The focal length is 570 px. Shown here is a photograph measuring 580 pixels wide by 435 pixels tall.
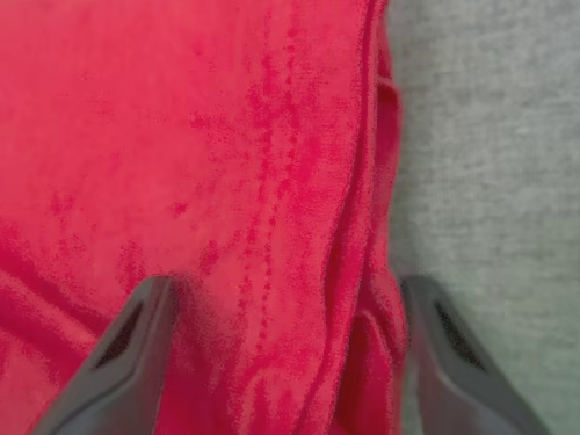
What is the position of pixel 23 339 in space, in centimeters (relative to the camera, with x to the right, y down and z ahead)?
(-5.9, 2.7, 12.3)

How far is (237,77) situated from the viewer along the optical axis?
102mm

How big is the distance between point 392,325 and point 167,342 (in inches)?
1.54

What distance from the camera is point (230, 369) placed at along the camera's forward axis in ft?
0.340

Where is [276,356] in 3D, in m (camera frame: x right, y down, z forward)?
(-0.002, 0.025, 0.099)

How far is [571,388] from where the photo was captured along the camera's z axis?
90mm

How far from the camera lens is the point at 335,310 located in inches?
3.76

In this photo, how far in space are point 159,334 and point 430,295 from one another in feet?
0.150

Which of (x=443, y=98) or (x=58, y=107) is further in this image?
(x=58, y=107)

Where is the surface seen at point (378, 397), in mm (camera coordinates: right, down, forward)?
(15, 31, 97)

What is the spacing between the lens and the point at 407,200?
0.329 feet

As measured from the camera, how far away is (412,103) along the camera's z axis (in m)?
0.101

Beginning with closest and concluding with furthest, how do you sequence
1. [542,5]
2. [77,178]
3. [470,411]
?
[470,411], [542,5], [77,178]

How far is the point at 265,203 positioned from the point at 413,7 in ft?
0.142

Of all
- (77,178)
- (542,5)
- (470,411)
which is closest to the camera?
(470,411)

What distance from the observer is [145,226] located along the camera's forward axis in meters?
0.113

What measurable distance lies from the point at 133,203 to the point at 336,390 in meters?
0.054

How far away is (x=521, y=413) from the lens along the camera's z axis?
7.5 centimetres

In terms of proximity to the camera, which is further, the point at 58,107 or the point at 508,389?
the point at 58,107

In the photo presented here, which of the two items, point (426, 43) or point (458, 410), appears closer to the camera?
point (458, 410)

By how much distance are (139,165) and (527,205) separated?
0.072 metres

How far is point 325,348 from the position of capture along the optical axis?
0.094m

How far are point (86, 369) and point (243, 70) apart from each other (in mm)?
57
